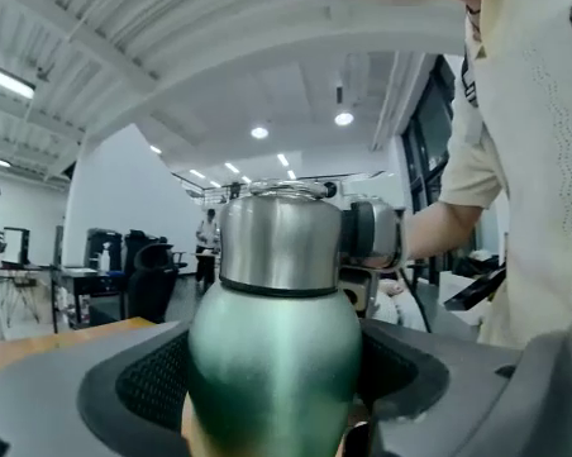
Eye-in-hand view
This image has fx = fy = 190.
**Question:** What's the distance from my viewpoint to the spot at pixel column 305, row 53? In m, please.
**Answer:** About 1.291 metres.

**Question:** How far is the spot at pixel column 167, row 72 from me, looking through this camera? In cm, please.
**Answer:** About 144.9 centimetres.

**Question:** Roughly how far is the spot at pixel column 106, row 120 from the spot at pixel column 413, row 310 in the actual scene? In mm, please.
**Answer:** About 3723 millimetres.

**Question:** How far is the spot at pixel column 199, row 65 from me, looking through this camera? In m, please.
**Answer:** About 1.363 metres.

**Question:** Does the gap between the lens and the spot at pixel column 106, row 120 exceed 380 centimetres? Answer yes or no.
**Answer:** No.

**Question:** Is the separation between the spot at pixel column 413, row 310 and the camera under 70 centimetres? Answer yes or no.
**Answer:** No.

